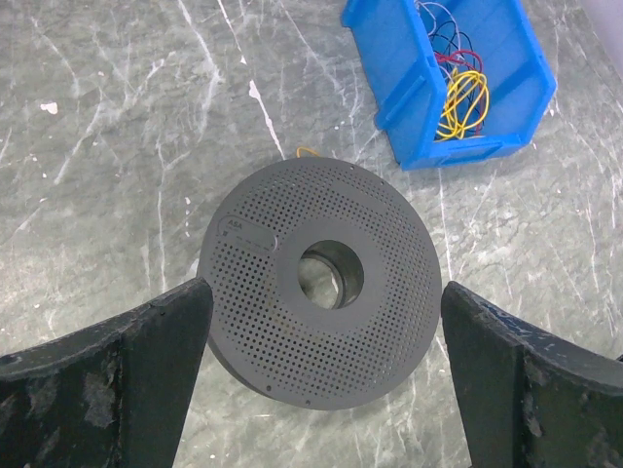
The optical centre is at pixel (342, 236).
Input: How far and in which direction is the spool from the gripper's fingertips? Give it as x, y, z in centimeters using camera axes x right, y down, z forward.
Output: (-5.8, 2.4, 15.4)
